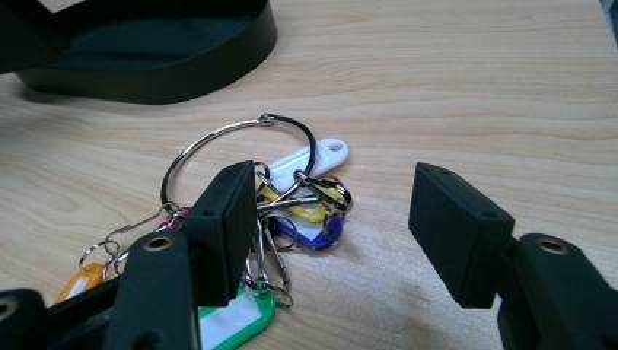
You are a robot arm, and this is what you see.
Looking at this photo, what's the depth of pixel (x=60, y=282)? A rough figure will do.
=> about 6 inches
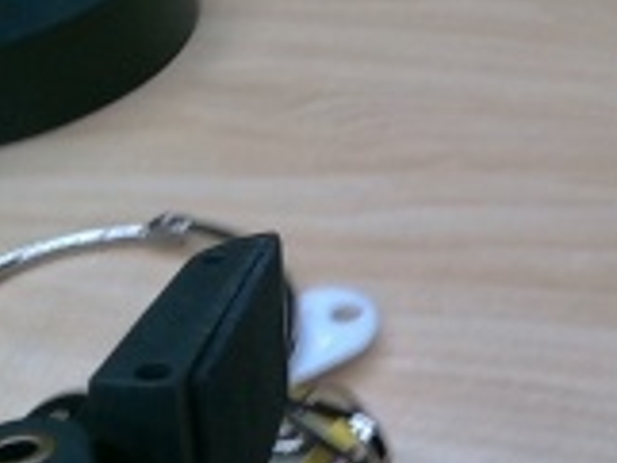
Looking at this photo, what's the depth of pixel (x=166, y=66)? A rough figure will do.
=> about 11 inches
